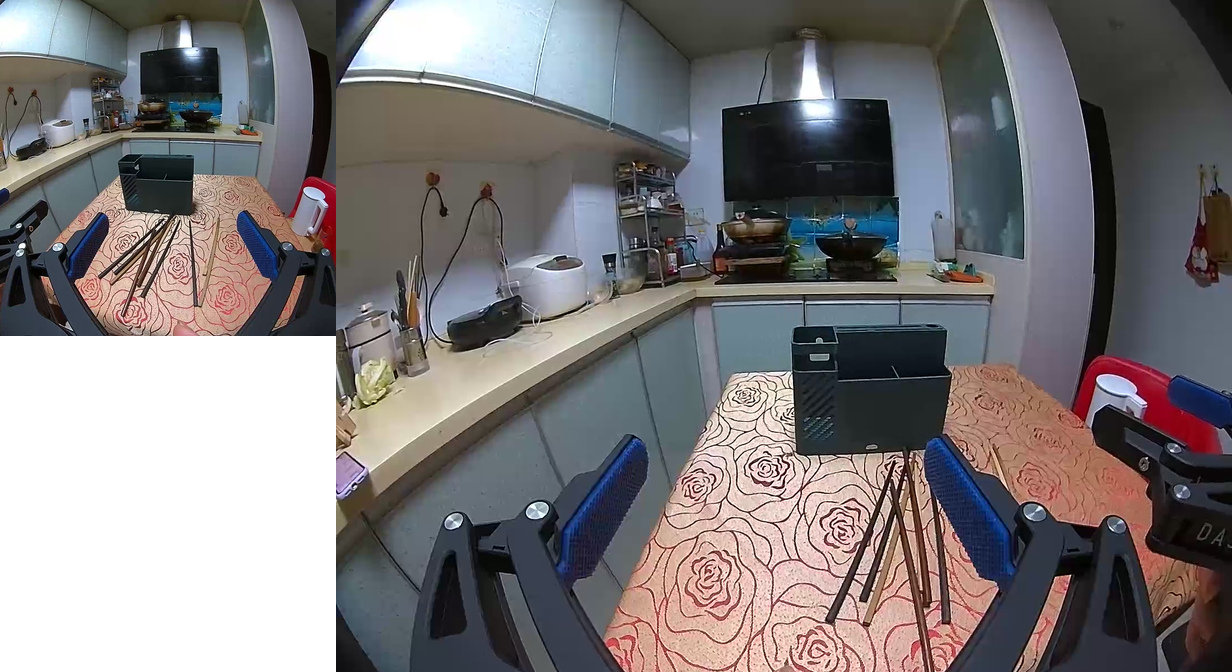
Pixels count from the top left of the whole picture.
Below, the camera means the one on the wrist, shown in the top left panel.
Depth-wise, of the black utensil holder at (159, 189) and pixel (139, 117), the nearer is the black utensil holder at (159, 189).
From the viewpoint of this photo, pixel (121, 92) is 1.8m away.
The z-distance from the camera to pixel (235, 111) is 1.6m.
